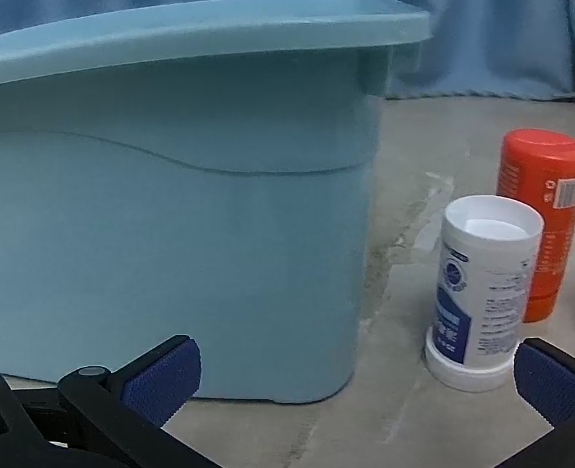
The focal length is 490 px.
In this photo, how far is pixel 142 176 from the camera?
0.168 metres

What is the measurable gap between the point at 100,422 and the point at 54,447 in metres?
0.011

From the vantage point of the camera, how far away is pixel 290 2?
12.74 inches

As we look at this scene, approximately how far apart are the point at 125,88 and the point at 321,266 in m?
0.095

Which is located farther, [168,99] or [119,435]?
[168,99]

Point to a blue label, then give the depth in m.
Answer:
[453, 325], 0.219 m

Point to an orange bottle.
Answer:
(552, 219)

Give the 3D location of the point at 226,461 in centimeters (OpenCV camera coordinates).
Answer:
(-3.0, 10.0, 20.4)

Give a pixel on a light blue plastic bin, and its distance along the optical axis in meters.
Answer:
(124,195), 0.173 meters

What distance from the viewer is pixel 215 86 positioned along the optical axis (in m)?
0.146

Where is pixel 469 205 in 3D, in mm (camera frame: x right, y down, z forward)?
(83, -13, 215)

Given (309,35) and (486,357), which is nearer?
(309,35)

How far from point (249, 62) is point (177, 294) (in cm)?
9.8

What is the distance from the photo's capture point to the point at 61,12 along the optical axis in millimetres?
777

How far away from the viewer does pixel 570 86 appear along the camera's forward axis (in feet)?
2.388

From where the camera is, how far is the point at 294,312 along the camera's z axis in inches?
7.80

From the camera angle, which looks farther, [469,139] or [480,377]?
[469,139]

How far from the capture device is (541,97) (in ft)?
2.444

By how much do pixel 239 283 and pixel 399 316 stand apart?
0.130 m

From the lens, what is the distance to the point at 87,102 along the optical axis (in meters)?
0.152
